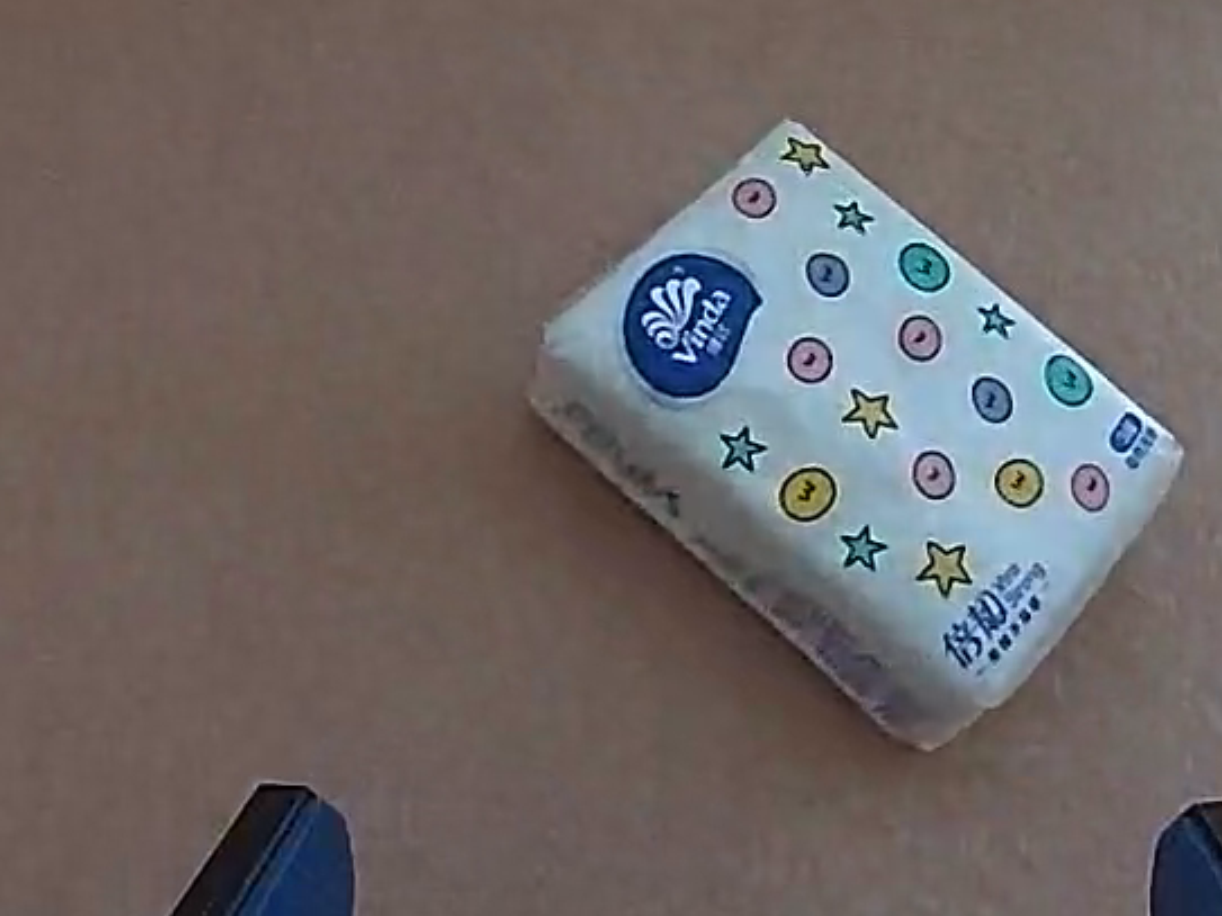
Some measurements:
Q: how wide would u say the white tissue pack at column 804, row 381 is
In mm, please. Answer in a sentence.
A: Edge to edge, the white tissue pack at column 804, row 381 spans 74 millimeters.
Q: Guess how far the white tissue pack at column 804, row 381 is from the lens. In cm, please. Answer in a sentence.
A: In this image, the depth of the white tissue pack at column 804, row 381 is roughly 17.6 centimeters.
